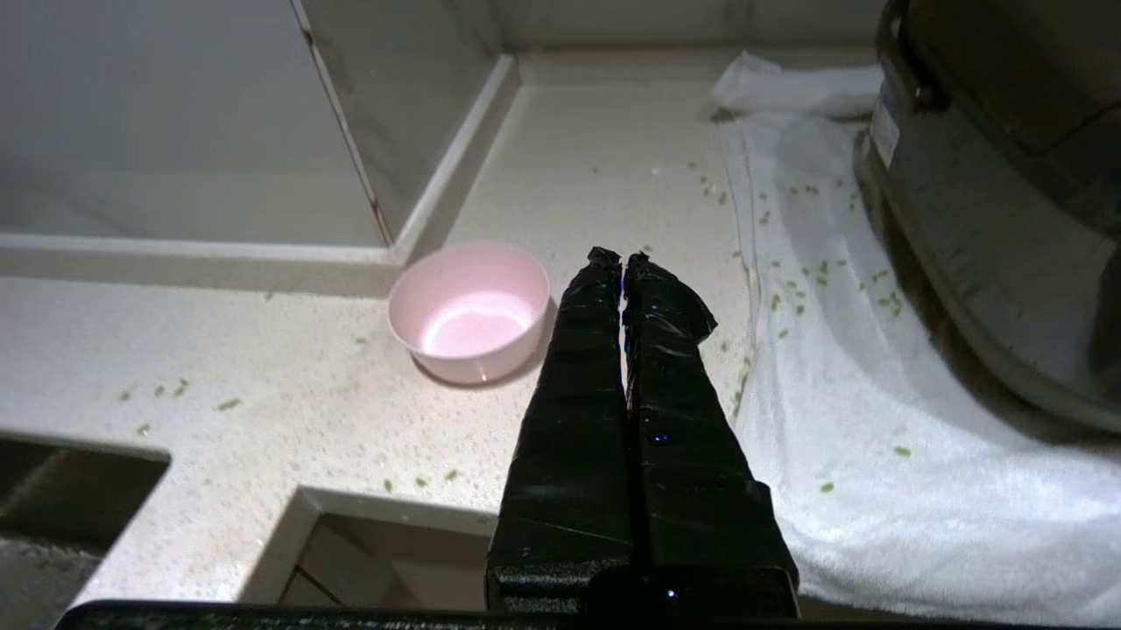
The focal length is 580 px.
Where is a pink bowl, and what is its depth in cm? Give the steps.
Location: (468, 296)
Edges: (389, 313), (544, 313)
Span in pixels = 544 - 389 = 155 px
Physical span ≈ 11.4 cm
Distance = focal length · physical span / span in pixels = 580 · 11.4 / 155 = 42.7 cm
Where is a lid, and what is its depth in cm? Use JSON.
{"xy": [1025, 53], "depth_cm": 29.7}
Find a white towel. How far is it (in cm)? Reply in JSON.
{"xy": [948, 491], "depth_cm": 33.0}
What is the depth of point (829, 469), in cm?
34.7
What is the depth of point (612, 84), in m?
0.731
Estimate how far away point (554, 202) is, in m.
0.570
